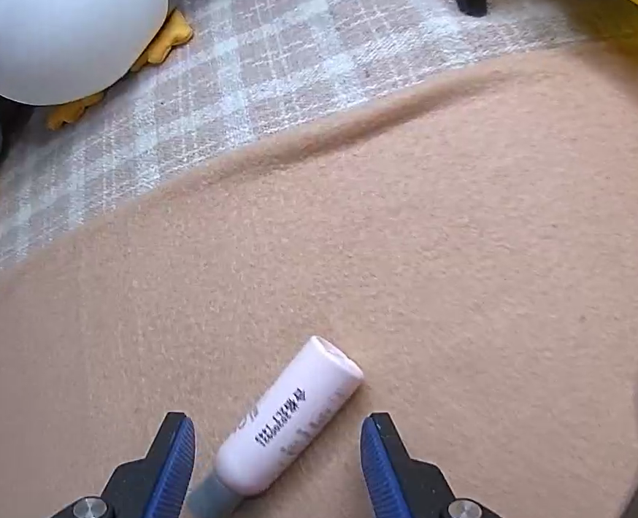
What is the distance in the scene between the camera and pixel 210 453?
0.145 metres

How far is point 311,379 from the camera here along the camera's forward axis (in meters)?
0.123

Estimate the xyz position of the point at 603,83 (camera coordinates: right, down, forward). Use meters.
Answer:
(0.108, -0.069, 0.137)

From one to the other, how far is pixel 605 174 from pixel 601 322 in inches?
1.97

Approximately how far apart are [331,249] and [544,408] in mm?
86

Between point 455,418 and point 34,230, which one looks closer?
point 455,418

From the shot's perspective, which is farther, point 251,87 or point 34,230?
point 34,230

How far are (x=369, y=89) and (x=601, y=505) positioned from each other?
165 millimetres

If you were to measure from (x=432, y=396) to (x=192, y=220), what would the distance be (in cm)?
11.3

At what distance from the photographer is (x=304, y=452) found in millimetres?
135

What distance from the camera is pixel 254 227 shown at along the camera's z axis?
0.541 feet

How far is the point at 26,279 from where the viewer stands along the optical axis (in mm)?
204

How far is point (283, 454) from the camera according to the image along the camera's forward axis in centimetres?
12.3

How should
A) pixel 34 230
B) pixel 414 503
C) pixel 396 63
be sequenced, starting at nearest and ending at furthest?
pixel 414 503, pixel 396 63, pixel 34 230

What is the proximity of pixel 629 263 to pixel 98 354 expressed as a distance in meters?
0.205

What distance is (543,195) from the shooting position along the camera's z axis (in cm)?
13.4

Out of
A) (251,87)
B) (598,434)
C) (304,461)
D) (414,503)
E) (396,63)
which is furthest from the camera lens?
(251,87)

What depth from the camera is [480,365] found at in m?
0.126

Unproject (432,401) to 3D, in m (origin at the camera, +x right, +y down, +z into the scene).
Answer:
(0.035, 0.042, 0.128)

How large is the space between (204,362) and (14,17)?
179 mm

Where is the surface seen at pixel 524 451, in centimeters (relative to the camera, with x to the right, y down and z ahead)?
(6.2, 5.5, 11.4)

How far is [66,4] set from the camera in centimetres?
15.9

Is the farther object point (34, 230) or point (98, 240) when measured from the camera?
point (34, 230)
